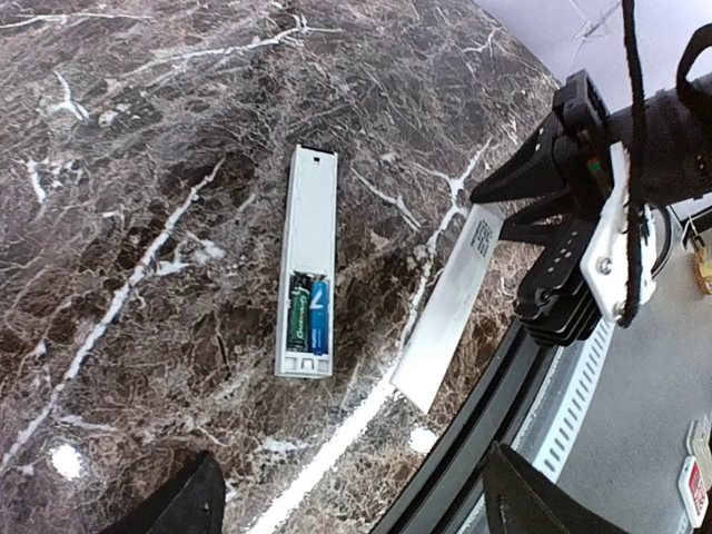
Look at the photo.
Q: Width across the remote control at (309,238), please. (Unit: centimeters) Return JSON.
A: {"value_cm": 3.1}
